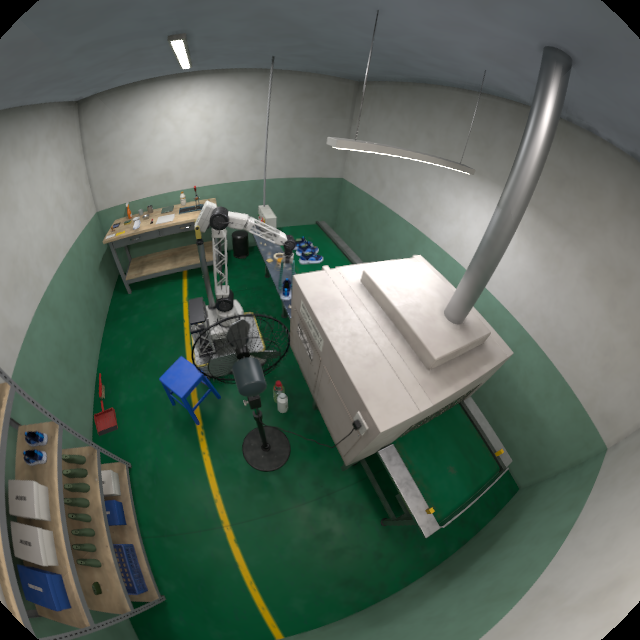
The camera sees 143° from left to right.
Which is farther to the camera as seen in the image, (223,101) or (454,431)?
(223,101)

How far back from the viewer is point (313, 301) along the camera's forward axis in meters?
1.290

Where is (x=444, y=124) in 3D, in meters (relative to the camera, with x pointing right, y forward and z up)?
(1.174, 1.725, 1.843)

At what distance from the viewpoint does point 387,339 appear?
117.1 cm

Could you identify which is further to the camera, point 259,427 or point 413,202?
point 413,202

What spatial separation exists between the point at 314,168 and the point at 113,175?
9.304 ft

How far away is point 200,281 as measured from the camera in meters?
3.179

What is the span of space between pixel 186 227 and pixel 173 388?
76.03 inches

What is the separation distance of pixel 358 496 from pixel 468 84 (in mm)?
3417

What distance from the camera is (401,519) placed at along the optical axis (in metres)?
1.266

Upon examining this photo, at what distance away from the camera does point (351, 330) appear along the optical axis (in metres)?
1.184

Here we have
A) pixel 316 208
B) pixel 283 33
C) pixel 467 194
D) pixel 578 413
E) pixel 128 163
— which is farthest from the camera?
pixel 316 208

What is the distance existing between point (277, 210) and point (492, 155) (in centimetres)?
300.4

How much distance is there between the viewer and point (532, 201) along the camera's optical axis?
1.288m

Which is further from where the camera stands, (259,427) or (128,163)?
(128,163)

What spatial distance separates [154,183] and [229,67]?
5.721ft

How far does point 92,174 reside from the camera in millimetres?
1957

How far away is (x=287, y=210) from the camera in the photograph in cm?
369.1

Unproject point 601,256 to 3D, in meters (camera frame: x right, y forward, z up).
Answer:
(1.822, 0.896, 0.411)

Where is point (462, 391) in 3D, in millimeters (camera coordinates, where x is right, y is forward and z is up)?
(708, 1108, -355)

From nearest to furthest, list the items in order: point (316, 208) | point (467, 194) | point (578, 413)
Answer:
1. point (578, 413)
2. point (467, 194)
3. point (316, 208)

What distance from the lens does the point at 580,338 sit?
114.7 centimetres

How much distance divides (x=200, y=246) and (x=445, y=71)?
2.308m
